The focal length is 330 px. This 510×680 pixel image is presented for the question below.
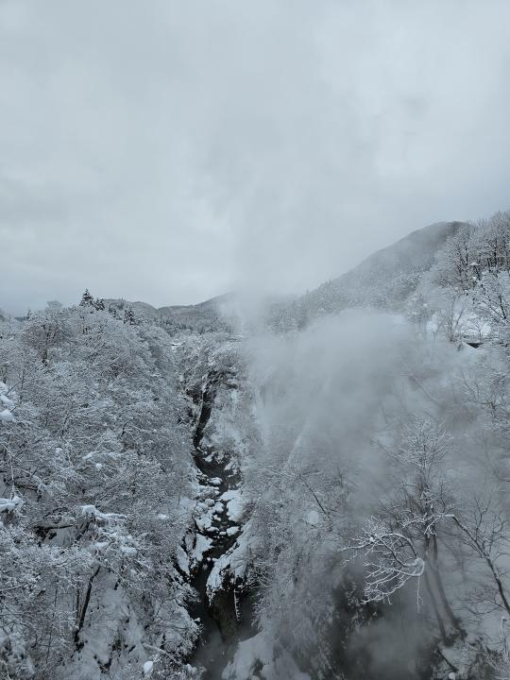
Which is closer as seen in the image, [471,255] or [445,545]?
[445,545]

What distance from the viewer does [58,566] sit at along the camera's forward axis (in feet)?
28.8

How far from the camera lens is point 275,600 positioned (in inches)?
885

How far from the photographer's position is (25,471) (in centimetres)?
992

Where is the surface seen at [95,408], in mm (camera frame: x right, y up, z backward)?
(-6794, -2923, -13891)

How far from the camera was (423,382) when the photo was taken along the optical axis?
1241 inches

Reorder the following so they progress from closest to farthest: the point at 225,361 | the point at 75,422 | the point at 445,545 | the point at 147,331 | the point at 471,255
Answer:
the point at 75,422
the point at 445,545
the point at 147,331
the point at 471,255
the point at 225,361

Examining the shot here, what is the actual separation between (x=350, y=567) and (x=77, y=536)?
694 inches

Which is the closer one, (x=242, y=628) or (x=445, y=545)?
(x=445, y=545)

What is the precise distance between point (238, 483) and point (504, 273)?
41.8 m

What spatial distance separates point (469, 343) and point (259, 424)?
29693 millimetres

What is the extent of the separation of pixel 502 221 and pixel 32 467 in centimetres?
6823

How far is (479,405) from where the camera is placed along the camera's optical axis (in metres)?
22.0

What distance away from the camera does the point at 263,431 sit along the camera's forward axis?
48500 millimetres

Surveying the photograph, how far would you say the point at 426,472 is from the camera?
54.4ft

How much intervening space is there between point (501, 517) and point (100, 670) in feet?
71.0

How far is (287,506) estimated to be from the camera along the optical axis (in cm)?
2709

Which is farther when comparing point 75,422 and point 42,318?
point 42,318

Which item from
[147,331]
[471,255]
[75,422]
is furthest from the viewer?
[471,255]

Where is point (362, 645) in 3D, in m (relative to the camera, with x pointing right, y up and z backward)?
(6.16, -17.55, -18.69)

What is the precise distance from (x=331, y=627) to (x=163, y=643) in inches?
400

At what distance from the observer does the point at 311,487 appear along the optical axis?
26.4 metres

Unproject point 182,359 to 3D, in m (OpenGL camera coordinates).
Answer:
(-15.72, -4.21, -70.81)
